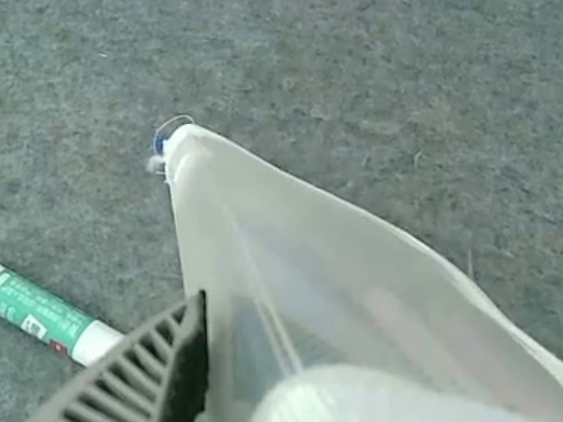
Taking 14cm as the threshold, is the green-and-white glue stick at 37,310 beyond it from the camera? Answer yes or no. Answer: Yes.
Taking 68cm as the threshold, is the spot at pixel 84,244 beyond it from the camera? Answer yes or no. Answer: No.
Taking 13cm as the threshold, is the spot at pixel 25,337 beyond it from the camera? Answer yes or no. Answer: Yes.
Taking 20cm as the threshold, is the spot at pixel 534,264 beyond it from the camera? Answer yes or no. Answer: Yes.
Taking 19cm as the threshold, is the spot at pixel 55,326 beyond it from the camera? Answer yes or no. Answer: Yes.
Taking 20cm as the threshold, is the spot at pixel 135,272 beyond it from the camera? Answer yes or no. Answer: Yes.
